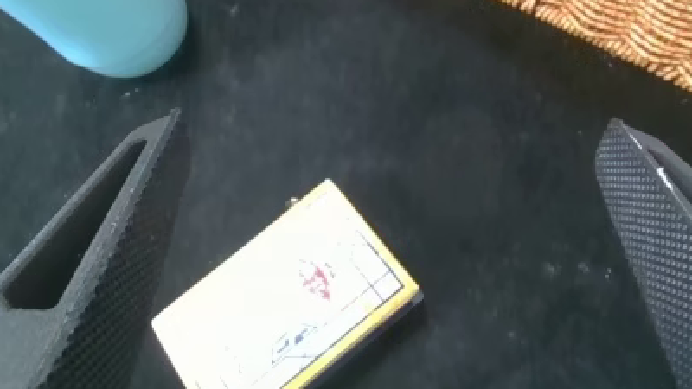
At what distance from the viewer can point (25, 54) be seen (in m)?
0.33

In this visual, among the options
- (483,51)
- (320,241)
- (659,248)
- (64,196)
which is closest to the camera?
(659,248)

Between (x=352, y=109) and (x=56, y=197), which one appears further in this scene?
(x=56, y=197)

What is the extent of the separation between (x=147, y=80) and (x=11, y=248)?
111 millimetres

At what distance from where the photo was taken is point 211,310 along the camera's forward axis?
236mm

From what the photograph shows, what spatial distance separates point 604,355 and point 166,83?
245 millimetres

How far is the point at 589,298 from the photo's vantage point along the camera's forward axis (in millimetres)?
219

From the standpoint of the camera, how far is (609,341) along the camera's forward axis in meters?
0.21

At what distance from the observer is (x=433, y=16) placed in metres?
0.28

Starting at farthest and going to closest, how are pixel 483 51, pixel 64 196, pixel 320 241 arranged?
pixel 64 196, pixel 483 51, pixel 320 241

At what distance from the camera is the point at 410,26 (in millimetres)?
278

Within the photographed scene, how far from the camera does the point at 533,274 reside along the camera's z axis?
0.742 ft

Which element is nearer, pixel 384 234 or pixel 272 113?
pixel 384 234

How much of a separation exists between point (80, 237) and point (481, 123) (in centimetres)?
19.4

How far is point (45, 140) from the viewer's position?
30.8 cm

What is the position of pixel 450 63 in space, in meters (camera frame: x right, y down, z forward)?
(0.050, -0.063, 0.266)

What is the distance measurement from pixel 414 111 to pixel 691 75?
4.57 inches

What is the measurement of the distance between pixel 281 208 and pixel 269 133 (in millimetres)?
40

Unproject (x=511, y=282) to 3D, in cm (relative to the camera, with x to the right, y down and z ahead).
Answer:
(6.6, 3.5, 22.7)

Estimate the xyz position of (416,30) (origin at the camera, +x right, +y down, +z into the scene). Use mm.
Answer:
(35, -82, 276)

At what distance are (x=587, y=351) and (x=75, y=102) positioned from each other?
0.28 m

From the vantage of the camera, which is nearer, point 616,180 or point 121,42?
point 616,180

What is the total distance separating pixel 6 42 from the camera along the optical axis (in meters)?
0.34
